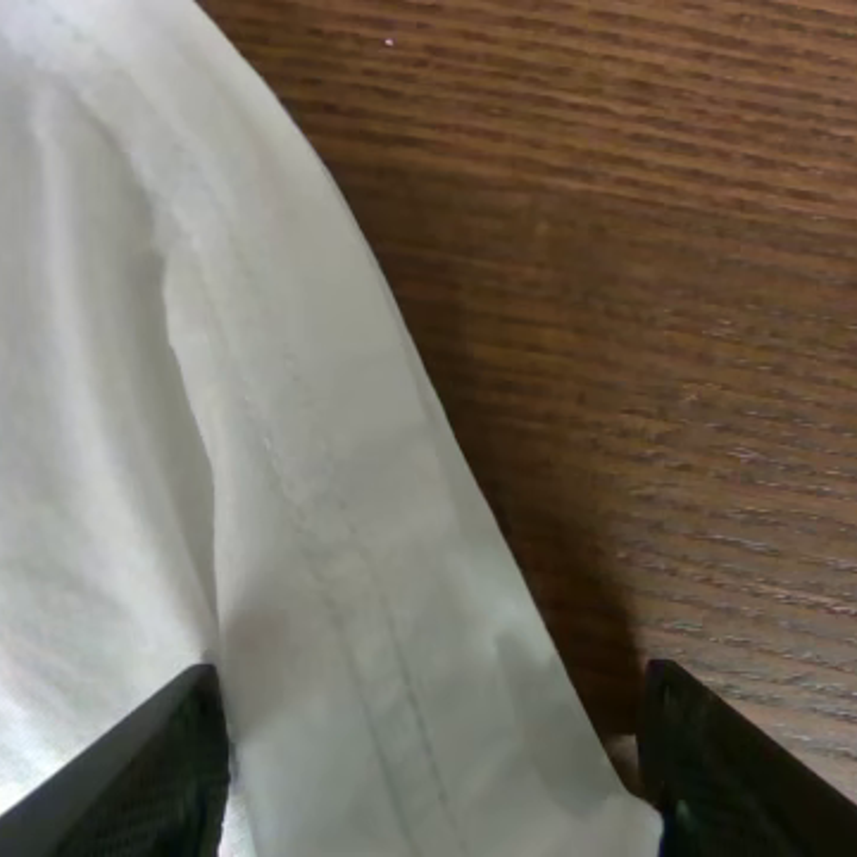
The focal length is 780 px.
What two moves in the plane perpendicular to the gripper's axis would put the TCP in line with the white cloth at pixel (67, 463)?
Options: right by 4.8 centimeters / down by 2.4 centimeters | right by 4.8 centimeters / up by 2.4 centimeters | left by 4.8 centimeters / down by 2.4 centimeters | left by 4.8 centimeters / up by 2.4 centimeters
left by 4.8 centimeters / up by 2.4 centimeters
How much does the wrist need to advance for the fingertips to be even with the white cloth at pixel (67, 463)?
1.7 centimeters
